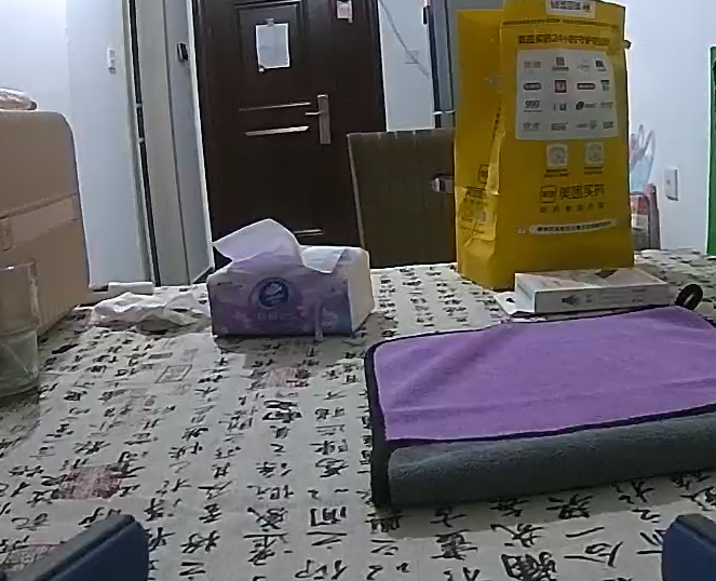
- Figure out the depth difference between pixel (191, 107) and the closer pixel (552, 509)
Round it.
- about 451 cm
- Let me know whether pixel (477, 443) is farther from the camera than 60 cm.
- no
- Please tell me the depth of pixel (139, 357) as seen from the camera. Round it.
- about 68 cm
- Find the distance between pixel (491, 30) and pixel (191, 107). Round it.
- about 432 cm
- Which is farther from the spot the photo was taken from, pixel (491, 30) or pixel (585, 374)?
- pixel (491, 30)
